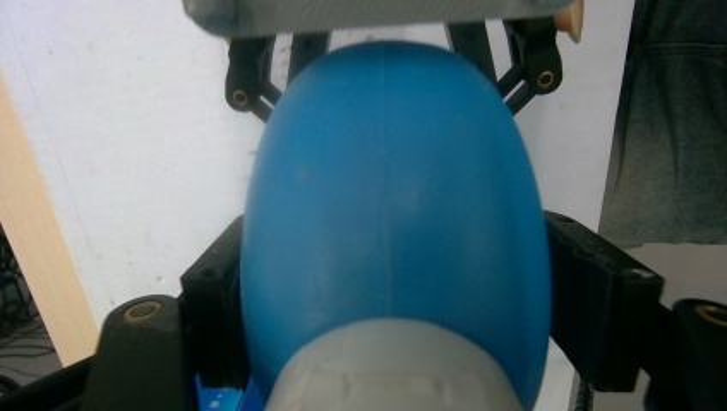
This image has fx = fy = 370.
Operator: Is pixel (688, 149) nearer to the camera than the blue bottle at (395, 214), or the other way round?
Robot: The blue bottle at (395, 214)
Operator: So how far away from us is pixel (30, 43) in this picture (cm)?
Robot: 30.8 cm
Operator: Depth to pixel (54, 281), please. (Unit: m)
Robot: 0.416 m
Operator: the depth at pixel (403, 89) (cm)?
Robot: 6.2 cm
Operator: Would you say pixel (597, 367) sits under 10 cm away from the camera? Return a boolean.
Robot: True
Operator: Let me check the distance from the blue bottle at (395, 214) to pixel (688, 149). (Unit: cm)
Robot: 45.1 cm
